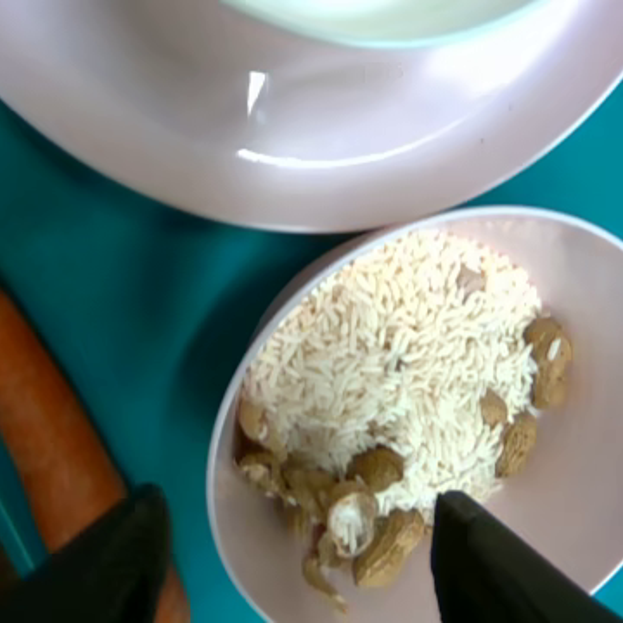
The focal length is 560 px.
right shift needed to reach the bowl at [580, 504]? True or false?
true
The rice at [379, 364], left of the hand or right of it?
Right, I think.
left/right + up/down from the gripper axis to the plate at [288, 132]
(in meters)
The sideways and vertical offset from the gripper's axis to the plate at [288, 132] is 0.003 meters left and 0.051 meters up.
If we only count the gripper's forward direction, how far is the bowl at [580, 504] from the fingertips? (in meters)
Something like 0.050 meters.
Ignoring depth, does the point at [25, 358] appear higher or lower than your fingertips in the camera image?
The point at [25, 358] is higher in the camera image.
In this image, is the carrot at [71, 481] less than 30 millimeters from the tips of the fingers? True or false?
false
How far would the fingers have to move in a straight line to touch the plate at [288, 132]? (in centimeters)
About 8.9 centimeters straight-line.
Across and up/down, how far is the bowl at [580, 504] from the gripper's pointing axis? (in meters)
Aligning the claw with the bowl at [580, 504] in the end effector's frame takes 0.081 meters right and 0.049 meters down.
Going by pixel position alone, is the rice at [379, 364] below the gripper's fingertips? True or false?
False.
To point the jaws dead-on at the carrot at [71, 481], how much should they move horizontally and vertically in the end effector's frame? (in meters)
Move the gripper 0.057 meters left and 0.028 meters down.
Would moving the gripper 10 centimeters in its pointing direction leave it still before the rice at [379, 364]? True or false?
false
